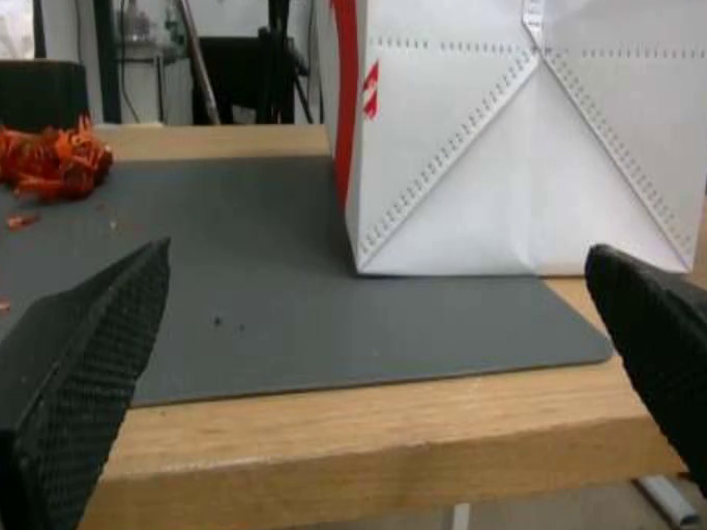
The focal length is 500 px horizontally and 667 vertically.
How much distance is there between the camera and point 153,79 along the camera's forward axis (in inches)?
68.46

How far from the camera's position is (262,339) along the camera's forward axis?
0.223m

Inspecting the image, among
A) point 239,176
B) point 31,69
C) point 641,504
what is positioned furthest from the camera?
point 641,504

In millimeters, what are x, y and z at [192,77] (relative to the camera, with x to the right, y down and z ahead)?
(-844, -736, 2545)

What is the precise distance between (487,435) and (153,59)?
182.8cm

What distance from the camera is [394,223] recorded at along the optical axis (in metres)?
0.271

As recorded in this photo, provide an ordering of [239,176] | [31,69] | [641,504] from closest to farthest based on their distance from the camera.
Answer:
[239,176]
[31,69]
[641,504]

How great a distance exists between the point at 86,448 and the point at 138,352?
0.022 metres

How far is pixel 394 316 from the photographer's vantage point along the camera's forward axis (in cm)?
24.3

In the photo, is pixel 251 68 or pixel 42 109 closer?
pixel 42 109

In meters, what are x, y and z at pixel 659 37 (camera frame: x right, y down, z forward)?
(0.159, -0.089, 0.260)

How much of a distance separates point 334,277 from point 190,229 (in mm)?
128

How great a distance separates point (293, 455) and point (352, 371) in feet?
0.152

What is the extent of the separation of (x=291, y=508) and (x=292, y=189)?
29.7 cm

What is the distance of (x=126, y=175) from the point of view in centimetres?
48.0

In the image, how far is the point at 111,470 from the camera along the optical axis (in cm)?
15.6

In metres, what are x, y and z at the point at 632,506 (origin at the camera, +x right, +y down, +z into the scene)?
(0.715, 0.464, 1.331)

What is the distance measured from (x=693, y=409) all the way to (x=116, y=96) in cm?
150.2

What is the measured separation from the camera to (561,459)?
179 millimetres

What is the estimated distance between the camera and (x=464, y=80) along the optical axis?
0.258 meters

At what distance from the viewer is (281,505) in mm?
164

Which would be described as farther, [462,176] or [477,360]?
[462,176]

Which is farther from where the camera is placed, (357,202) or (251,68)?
(251,68)
